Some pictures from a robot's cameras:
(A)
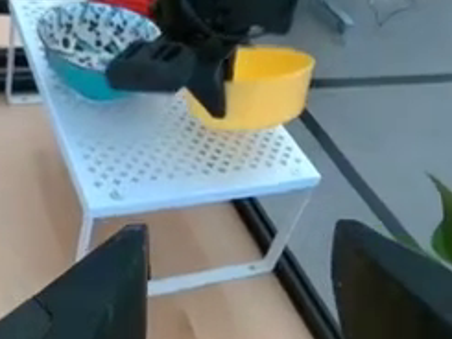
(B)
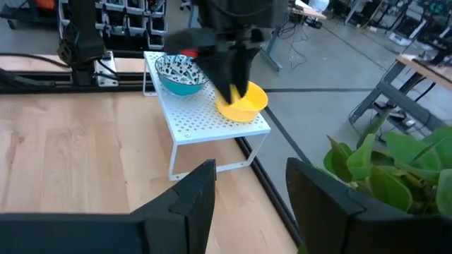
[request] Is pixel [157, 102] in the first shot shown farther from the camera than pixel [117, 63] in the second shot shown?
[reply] no
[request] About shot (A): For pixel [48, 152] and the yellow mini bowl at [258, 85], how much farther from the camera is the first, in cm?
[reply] 18.6 centimetres
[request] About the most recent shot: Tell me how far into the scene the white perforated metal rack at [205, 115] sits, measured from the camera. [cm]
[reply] 48.3 centimetres
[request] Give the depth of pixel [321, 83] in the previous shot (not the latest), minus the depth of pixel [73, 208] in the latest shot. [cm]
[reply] 227.6 centimetres
